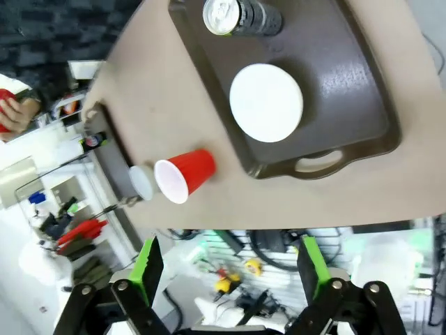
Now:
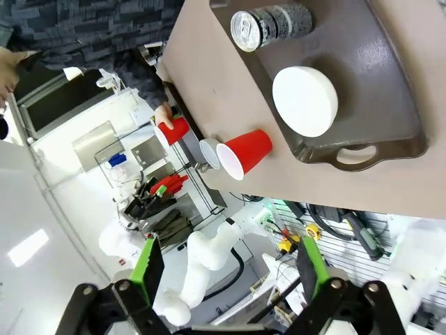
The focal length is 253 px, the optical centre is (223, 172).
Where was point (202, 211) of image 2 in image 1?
[122, 259]
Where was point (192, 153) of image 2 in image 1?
[119, 187]
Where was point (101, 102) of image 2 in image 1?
[24, 135]
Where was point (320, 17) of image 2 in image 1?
[289, 18]
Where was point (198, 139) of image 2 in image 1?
[129, 166]
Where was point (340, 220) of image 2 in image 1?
[285, 251]
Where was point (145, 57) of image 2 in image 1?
[73, 90]
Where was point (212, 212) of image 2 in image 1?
[134, 259]
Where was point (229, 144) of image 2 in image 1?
[171, 161]
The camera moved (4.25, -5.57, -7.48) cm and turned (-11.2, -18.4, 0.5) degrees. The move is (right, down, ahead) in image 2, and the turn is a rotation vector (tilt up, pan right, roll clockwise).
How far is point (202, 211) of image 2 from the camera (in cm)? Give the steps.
Match in image 1: (122, 259)
Lens distortion: too large to triangulate
Estimated depth ≈ 413.6 cm
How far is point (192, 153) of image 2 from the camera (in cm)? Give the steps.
Match in image 1: (119, 187)
Lens distortion: too large to triangulate
Estimated depth ≈ 116.0 cm
